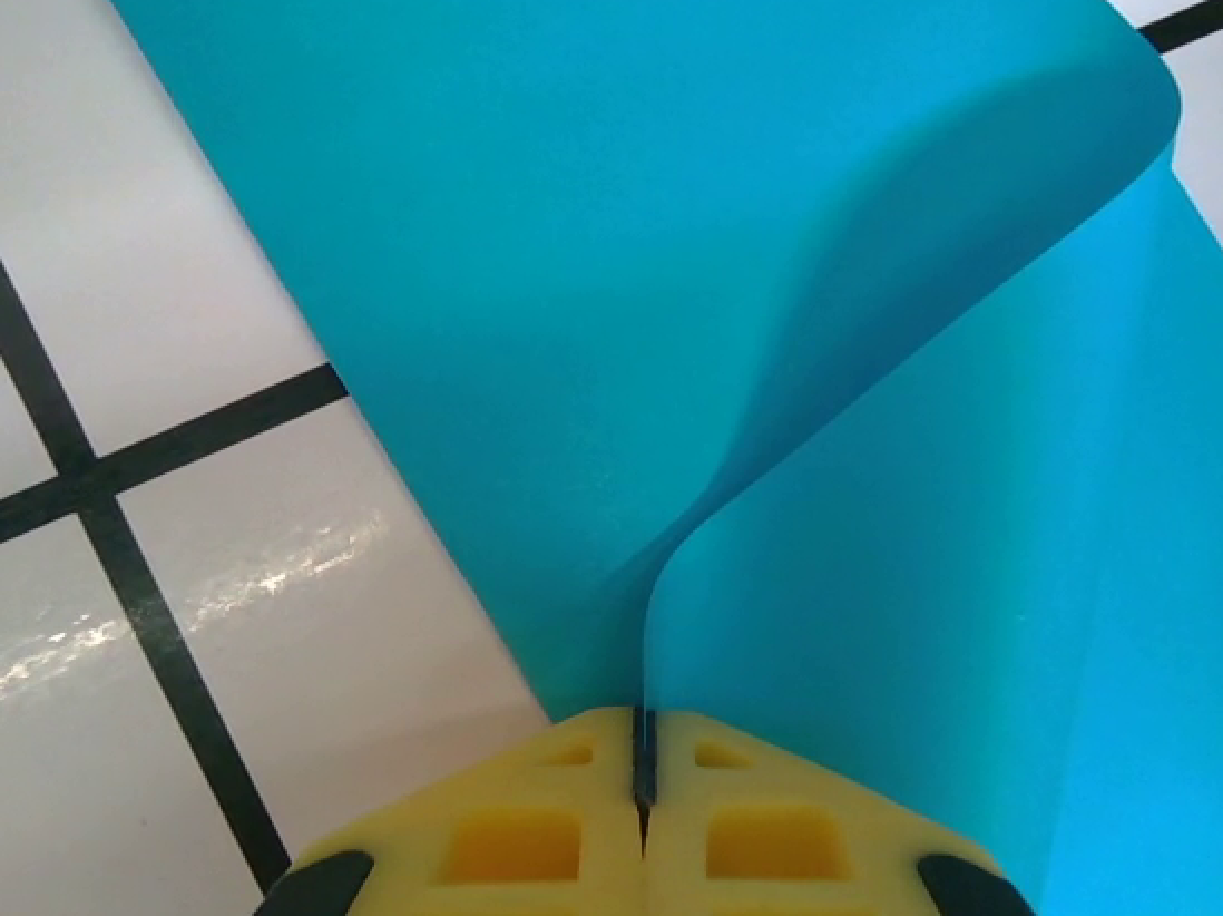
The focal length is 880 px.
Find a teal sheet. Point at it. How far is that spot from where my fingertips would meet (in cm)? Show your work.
Where the fingertips would meet: at (646, 756), depth ~ 9.4 cm
Teal sheet: at (758, 273), depth ~ 9.7 cm
Ahead = object depth - fingertip depth = 9.7 - 9.4 = 0.3 cm
Right of the fingertips ~ 1.2 cm
Down from the fingertips ~ -5.2 cm
Total distance = sqrt(ahead**2 + right**2 + down**2) = sqrt(0.3**2 + 1.2**2 + (-5.2)**2) = 5.3 cm
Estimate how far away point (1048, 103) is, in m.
0.102
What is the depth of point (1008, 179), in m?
0.101
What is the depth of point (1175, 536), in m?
0.104
